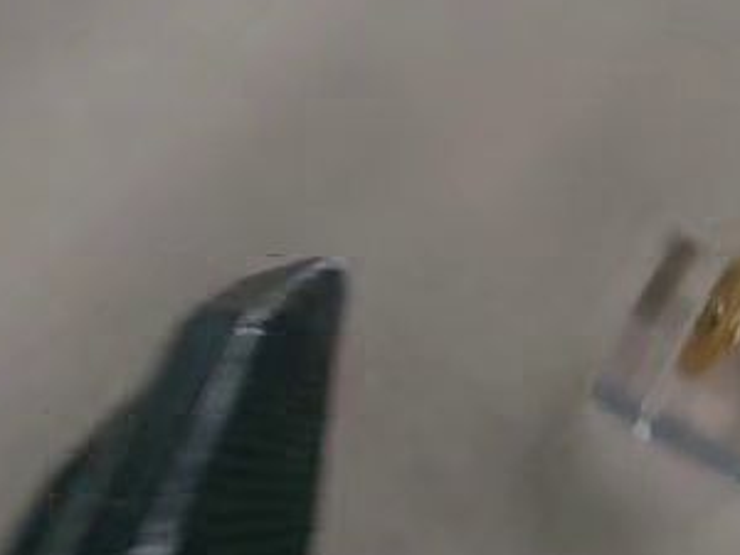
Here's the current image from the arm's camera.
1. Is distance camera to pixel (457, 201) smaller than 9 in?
yes
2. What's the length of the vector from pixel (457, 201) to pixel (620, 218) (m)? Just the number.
0.031
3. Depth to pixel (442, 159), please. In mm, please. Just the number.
187
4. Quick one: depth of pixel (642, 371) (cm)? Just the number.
16.3
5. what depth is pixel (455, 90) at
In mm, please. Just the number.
195
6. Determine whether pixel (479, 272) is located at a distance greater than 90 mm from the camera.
yes
